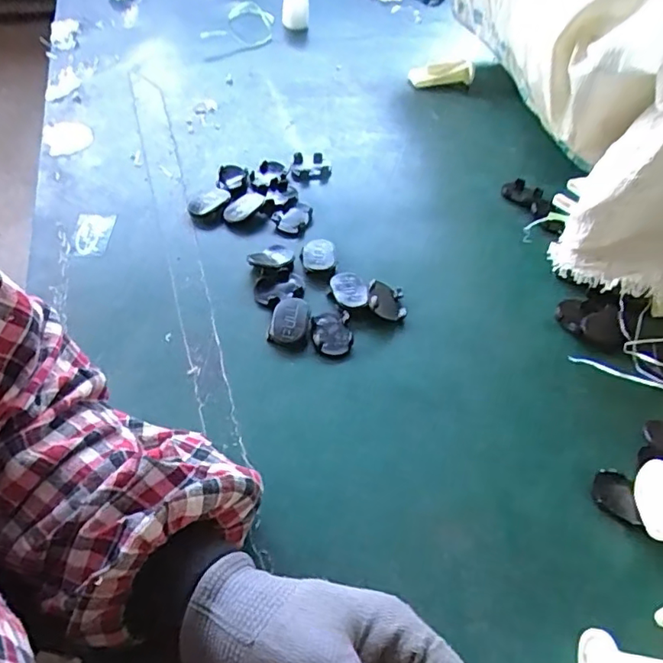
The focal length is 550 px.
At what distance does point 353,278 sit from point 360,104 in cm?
34.1

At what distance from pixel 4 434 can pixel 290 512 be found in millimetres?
166

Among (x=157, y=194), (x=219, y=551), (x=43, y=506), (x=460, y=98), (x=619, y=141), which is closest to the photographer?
(x=219, y=551)

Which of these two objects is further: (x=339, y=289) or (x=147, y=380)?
(x=339, y=289)

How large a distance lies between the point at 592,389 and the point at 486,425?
0.089 metres

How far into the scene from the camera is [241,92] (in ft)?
2.260

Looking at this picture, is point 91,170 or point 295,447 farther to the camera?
point 91,170

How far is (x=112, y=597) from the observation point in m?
0.252

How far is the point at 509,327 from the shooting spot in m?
0.465

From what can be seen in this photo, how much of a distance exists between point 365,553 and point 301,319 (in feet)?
0.596

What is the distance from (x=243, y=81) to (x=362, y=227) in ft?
0.993

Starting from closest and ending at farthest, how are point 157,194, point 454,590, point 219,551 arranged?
1. point 219,551
2. point 454,590
3. point 157,194

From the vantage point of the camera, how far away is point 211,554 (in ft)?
0.851

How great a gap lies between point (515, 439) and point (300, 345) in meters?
0.172

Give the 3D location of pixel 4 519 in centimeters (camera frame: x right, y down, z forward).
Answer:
(-16.8, 9.7, 28.5)

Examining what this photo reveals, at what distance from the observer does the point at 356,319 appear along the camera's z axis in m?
0.445

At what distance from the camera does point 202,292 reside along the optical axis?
1.536ft

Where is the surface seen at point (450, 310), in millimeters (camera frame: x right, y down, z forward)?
(102, -18, 475)

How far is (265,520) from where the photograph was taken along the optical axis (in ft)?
1.116

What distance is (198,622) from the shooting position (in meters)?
0.244

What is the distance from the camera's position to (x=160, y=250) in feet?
1.617

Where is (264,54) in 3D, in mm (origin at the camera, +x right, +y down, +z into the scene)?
(-94, -390, 778)

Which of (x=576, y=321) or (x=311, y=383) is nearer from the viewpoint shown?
(x=311, y=383)
